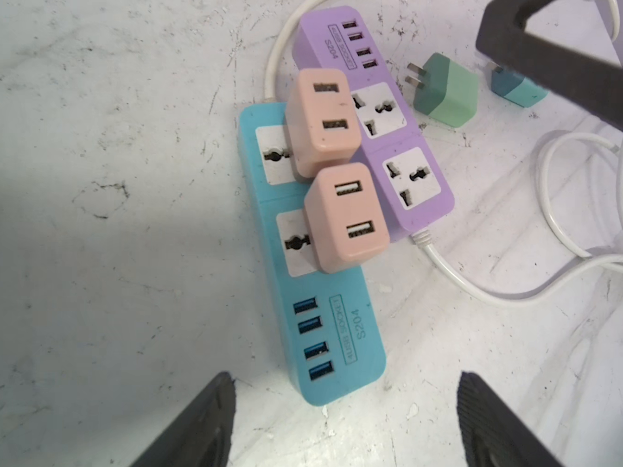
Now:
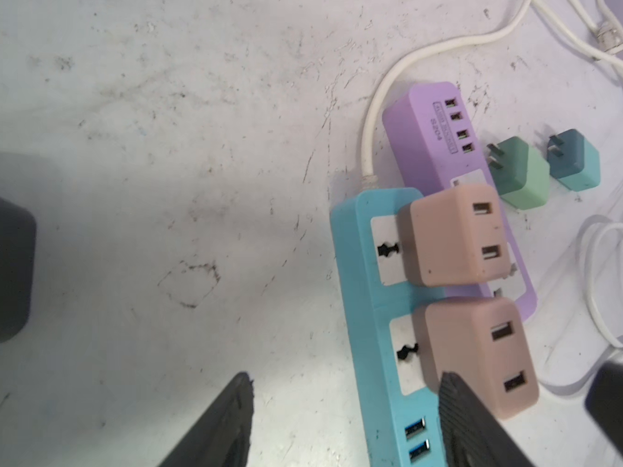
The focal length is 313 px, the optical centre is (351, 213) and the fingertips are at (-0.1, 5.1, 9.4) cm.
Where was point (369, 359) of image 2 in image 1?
[264, 251]
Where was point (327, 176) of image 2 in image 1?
[234, 107]
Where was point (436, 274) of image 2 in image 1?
[302, 160]
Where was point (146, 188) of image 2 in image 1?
[60, 126]
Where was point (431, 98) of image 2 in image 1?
[326, 21]
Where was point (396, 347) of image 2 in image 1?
[284, 237]
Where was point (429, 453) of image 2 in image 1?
[321, 327]
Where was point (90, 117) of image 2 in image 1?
[9, 73]
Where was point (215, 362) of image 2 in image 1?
[127, 261]
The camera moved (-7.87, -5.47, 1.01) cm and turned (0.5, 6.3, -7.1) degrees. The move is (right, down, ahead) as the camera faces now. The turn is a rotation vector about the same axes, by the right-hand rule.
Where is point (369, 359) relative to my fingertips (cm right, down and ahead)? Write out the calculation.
Match in image 1: (264, 251)
Lens distortion: small
Without the rotation = (264, 251) rotated by (-0.5, -6.3, 7.1) degrees = (221, 242)
Shift in x = 221 - 369 = -148 px
Pixels from centre = 221 - 351 = -130 px
Depth = (focal length × move right - pixels from centre × move ahead) / shift = (313 × (-7.87) - (-130) × 1.01) / (-148) = (-2463.31 - (-131.3)) / (-148) = -2332.01 / (-148) = 15.8 cm
Right of the camera ≈ 0.9 cm
Down from the camera ≈ 6.8 cm
Offset = (right, down, depth) - fingertips = (0.9, 6.8, 15.8) - (-0.1, 5.1, 9.4) = (1.0, 1.7, 6.4) cm
Between the fingers? no
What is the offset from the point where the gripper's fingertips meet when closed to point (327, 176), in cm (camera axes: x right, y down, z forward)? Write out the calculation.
Match in image 1: (234, 107)
Lens distortion: small
Without the rotation = (234, 107) rotated by (-0.5, -6.3, 7.1) degrees = (208, 89)
Shift in x = 208 - 327 = -119 px
Pixels from centre = 208 - 351 = -143 px
Depth = (focal length × move right - pixels from centre × move ahead) / shift = (313 × (-7.87) - (-143) × 1.01) / (-119) = (-2463.31 - (-144.43)) / (-119) = -2318.88 / (-119) = 19.5 cm
Right of the camera = (x - centre x) × depth / focal length = (327 - 351) × 19.5 / 313 = -1.5 cm
Down from the camera = (y - centre y) × depth / focal length = (176 - 213) × 19.5 / 313 = -2.3 cm
Offset = (right, down, depth) - fingertips = (-1.5, -2.3, 19.5) - (-0.1, 5.1, 9.4) = (-1.4, -7.4, 10.1) cm
Between the fingers? no
